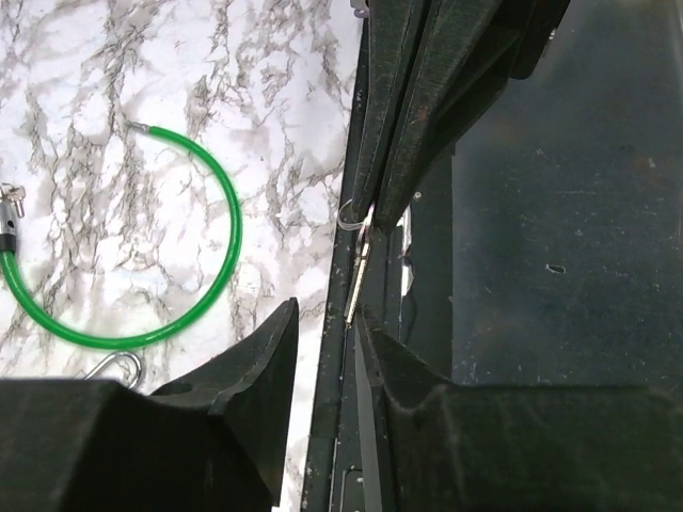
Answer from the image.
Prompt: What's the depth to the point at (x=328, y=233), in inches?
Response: 20.3 in.

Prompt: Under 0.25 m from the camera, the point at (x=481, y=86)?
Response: Yes.

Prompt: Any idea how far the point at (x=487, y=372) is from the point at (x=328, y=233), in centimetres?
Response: 24.9 cm.

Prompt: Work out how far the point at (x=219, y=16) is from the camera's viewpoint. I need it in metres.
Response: 0.609 m.

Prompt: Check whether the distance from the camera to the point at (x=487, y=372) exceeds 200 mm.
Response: Yes.

